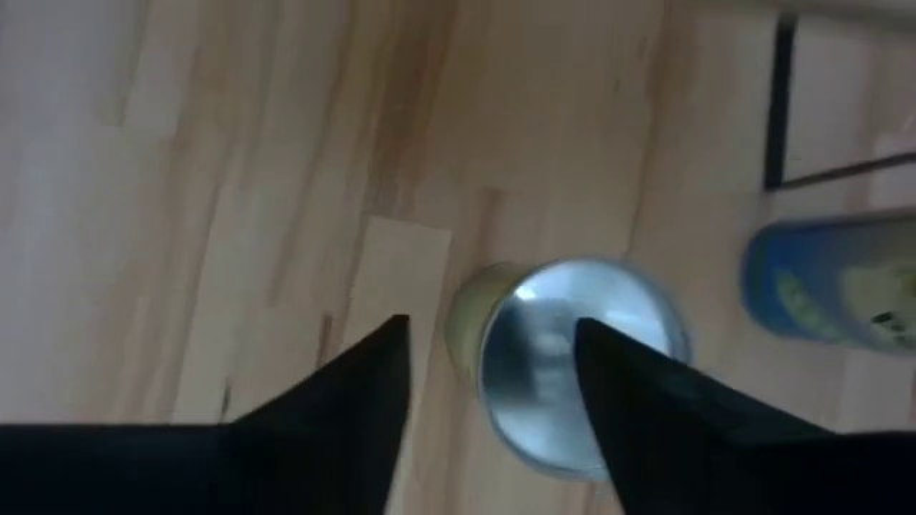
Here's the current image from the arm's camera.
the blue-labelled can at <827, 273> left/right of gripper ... right
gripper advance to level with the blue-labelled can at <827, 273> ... 3.5 inches
